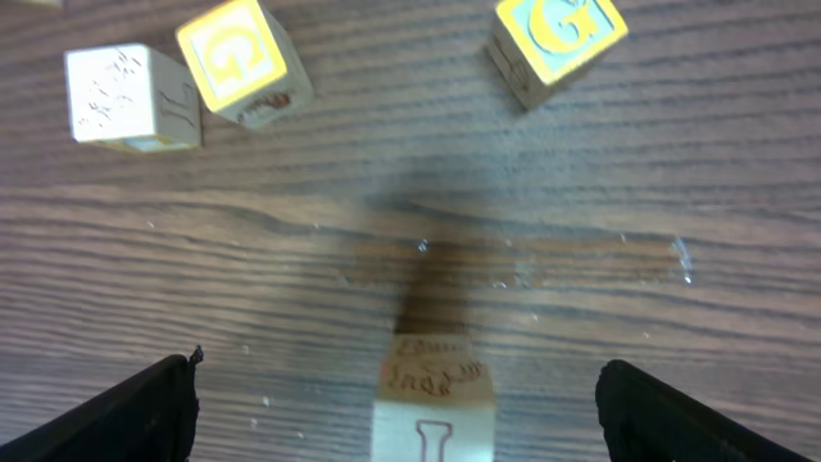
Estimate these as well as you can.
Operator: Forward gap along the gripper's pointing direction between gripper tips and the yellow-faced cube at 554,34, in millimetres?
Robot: Approximately 67 millimetres.
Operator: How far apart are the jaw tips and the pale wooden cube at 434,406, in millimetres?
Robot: Approximately 10 millimetres.
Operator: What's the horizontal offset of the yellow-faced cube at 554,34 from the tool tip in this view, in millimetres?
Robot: Right by 44 millimetres.
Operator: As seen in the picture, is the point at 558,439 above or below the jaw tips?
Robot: Below.
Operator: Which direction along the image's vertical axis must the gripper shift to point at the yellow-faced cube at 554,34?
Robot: Up.
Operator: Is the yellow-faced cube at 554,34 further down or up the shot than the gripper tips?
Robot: Up.
